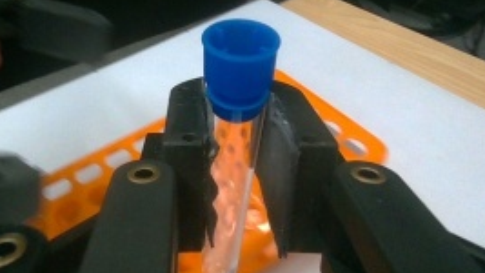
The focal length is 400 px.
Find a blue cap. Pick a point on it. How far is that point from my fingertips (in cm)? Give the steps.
Where the fingertips would meet: at (224, 122), depth ≈ 11.2 cm
Blue cap: at (240, 42), depth ≈ 7.6 cm
Forward = object depth - fingertip depth = 7.6 - 11.2 = -3.6 cm
Right of the fingertips ≈ 0.0 cm
Down from the fingertips ≈ -1.8 cm
Total distance = sqrt(forward^2 + right^2 + down^2) = sqrt((-3.6)^2 + 0.0^2 + (-1.8)^2) = 4.0 cm
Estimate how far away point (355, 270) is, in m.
0.069
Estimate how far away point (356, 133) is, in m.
0.273
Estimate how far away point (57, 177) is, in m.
0.274
